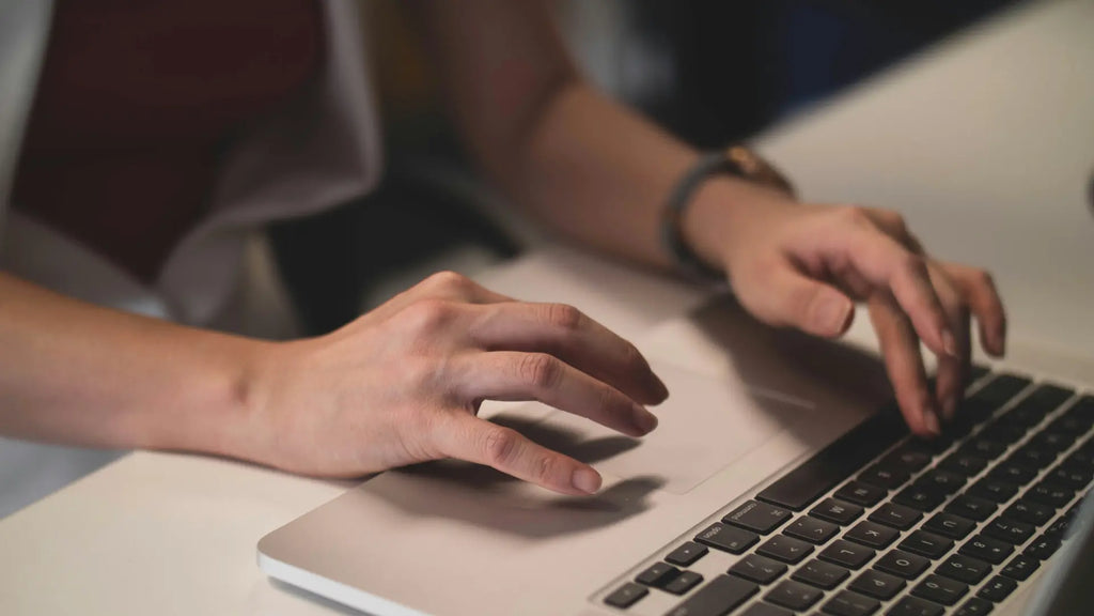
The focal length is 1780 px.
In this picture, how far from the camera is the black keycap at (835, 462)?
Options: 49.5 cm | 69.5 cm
69.5 cm
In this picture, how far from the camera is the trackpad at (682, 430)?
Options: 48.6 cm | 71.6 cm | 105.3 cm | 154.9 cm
71.6 cm
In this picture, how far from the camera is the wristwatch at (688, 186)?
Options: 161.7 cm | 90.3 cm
90.3 cm
